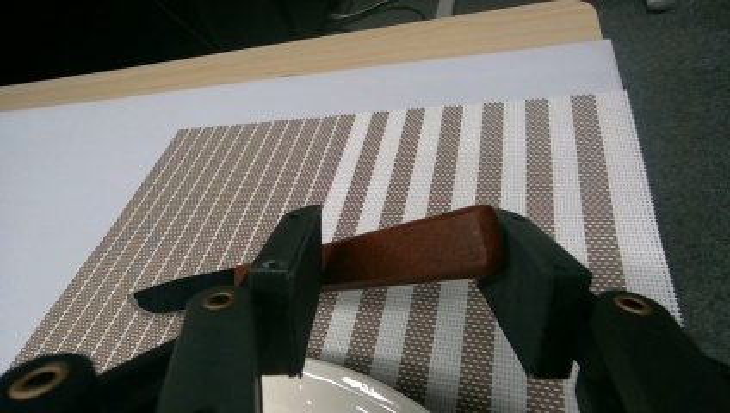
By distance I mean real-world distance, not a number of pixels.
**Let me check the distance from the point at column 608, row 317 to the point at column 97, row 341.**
230 mm

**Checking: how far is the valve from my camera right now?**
There isn't a valve in this view.

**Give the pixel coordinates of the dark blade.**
column 181, row 291

